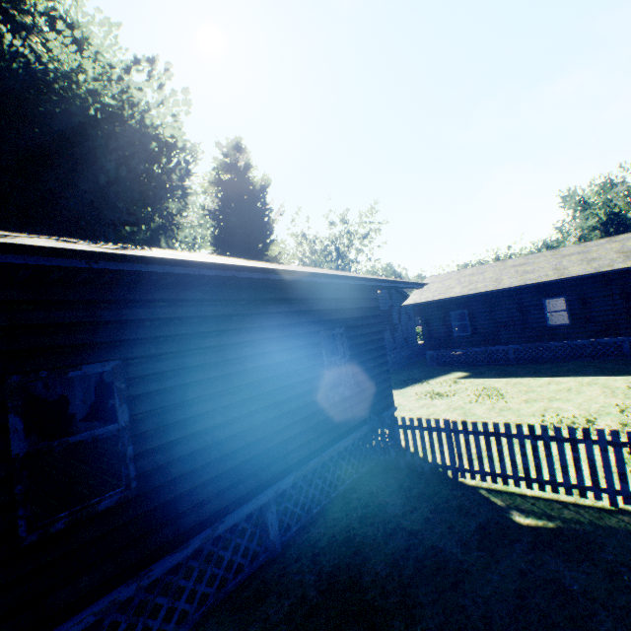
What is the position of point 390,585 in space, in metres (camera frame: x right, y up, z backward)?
(1.03, -3.67, -4.30)

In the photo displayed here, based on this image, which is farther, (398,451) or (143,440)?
(398,451)

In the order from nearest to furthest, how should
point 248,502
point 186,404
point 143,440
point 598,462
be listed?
point 143,440 → point 186,404 → point 248,502 → point 598,462

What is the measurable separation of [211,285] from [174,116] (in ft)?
45.9

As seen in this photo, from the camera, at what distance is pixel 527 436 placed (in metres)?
5.91

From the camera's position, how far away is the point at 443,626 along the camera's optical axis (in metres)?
3.63

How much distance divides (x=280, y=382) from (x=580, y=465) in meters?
5.40

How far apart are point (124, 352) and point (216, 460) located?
2038 mm

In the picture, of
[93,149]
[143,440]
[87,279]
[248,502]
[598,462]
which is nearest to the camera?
[87,279]

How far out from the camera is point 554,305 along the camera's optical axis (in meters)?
26.5

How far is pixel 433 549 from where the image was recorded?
15.9ft

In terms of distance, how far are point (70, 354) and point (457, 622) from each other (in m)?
5.34

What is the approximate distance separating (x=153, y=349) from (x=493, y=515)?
613cm

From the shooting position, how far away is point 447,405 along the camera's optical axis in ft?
40.1

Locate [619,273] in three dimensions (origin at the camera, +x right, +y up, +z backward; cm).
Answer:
(1525, 210, -1582)

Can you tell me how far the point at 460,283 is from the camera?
70.5 feet

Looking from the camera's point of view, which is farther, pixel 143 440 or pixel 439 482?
pixel 439 482

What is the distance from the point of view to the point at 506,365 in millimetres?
18594

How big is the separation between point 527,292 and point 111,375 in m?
21.4

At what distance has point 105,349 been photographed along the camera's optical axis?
371 centimetres

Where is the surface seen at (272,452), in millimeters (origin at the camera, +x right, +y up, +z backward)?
(-742, -2364, -5461)

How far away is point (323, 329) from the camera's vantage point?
7.11 meters

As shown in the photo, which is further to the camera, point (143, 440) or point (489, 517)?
point (489, 517)
